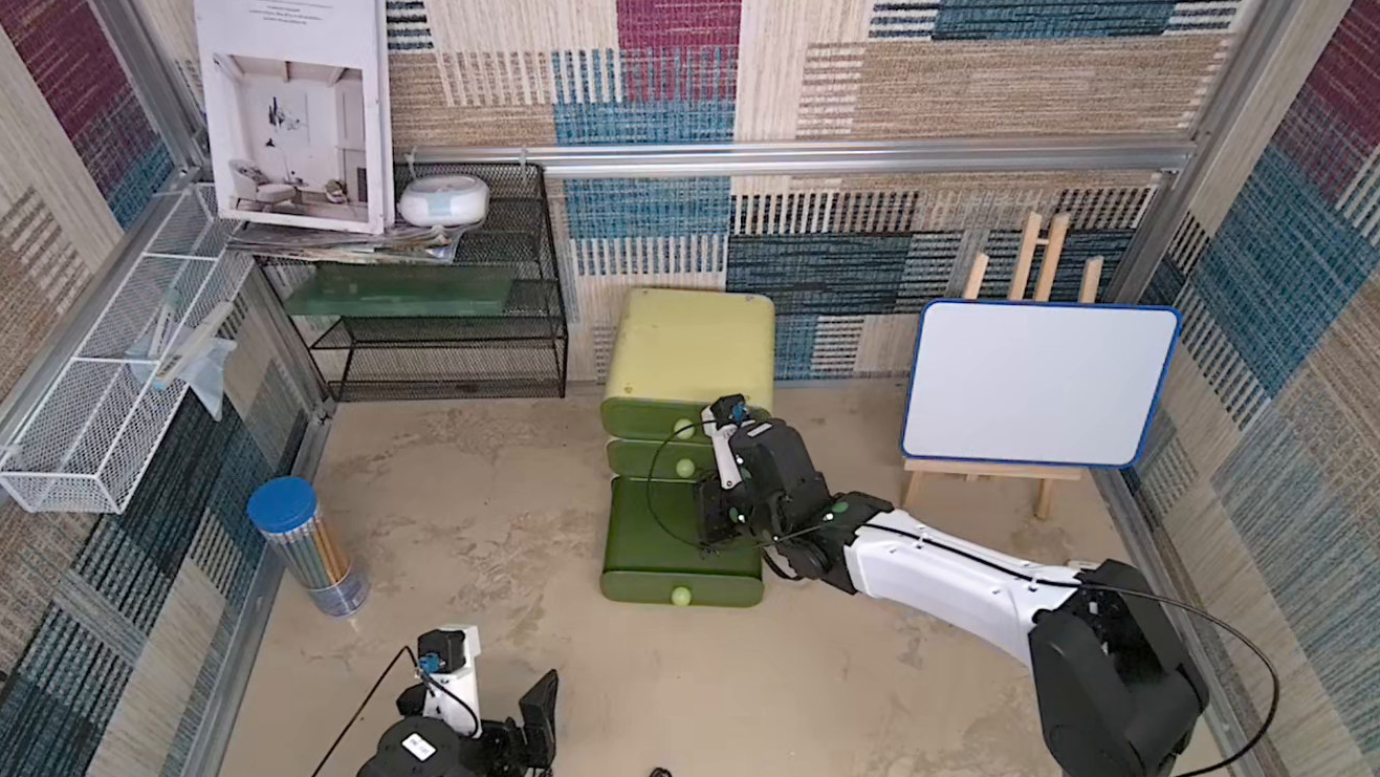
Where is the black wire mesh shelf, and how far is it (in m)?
(443, 216), 0.880 m
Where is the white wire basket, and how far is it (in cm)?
(85, 451), 71.1 cm
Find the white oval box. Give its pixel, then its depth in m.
(439, 200), 0.876 m
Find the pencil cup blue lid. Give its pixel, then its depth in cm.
(285, 510), 85.4 cm
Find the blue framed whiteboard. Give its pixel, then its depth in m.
(990, 369), 0.993 m
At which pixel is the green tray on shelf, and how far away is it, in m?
(332, 290), 1.000 m
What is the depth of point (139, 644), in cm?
84.7
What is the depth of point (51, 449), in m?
0.69
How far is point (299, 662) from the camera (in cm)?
95.9
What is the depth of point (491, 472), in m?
1.14
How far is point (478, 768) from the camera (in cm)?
65.9
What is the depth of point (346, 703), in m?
0.71
